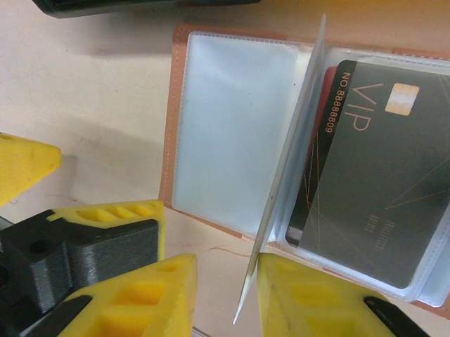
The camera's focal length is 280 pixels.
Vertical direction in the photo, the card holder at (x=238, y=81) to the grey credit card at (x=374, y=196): down.
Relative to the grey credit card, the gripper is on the left.
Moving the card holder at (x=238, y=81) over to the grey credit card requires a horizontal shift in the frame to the right.
